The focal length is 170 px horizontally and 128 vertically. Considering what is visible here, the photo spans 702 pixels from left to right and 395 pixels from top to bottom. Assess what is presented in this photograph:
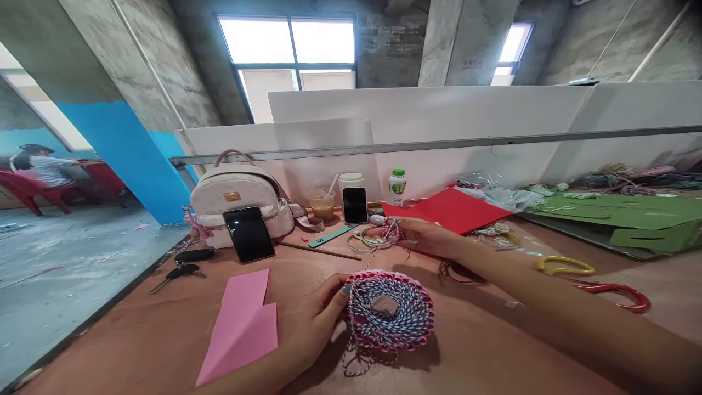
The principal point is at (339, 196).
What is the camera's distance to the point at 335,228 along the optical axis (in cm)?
53.5

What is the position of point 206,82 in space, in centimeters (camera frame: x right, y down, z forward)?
(-191.6, -217.8, 249.9)

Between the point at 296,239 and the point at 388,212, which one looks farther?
the point at 388,212

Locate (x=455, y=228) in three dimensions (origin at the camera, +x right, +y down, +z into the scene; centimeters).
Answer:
(33.9, 12.3, 50.7)

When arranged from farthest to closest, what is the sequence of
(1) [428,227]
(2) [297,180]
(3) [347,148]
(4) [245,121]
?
(4) [245,121], (2) [297,180], (3) [347,148], (1) [428,227]

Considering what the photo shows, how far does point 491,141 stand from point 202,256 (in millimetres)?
1029

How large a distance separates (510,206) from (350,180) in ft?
1.690

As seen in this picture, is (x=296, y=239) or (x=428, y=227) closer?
(x=428, y=227)

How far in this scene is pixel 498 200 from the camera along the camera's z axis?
1.890 feet

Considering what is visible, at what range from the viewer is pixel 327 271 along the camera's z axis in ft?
1.220

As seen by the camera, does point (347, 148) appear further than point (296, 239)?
Yes

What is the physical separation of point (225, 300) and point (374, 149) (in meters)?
0.603

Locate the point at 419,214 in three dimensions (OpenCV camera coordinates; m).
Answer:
(0.274, 0.081, 0.596)

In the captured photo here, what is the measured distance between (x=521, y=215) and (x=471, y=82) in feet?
6.458

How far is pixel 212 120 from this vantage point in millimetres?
2758

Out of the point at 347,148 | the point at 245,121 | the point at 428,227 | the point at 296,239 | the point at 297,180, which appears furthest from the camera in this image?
the point at 245,121

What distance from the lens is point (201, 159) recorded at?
1.701ft

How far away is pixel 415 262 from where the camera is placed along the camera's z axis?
15.18 inches

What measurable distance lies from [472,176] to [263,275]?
0.814 metres

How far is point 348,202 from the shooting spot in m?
1.126

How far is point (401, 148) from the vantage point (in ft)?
1.842

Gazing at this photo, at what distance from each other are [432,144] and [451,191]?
0.237 m

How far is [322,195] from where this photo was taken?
0.551 metres
